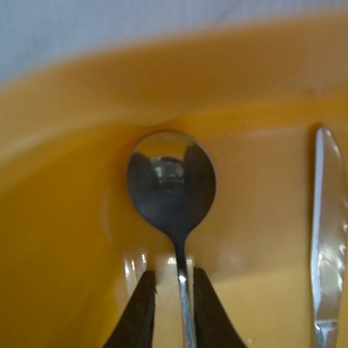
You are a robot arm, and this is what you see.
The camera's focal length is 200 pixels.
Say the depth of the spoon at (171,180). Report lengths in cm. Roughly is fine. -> About 8 cm
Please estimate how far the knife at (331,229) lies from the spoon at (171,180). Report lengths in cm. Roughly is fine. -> About 7 cm
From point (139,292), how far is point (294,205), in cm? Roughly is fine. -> About 7 cm
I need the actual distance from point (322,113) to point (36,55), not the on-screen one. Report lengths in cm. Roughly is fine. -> About 11 cm
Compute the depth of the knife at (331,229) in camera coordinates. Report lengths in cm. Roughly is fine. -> About 9 cm
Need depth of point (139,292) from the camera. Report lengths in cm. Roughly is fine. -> About 8 cm
